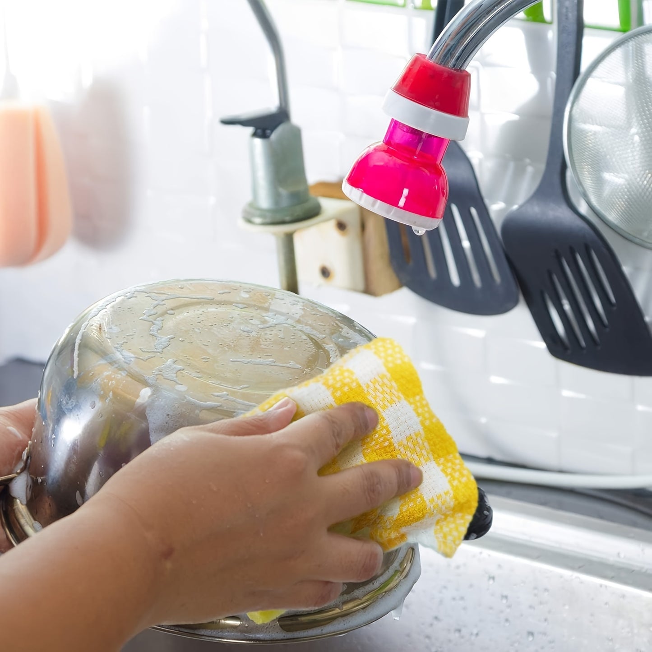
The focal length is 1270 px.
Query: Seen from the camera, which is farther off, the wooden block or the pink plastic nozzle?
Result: The wooden block
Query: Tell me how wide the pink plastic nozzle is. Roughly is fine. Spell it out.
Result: Fifty-one millimetres
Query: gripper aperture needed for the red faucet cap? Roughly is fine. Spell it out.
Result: Forty-two millimetres
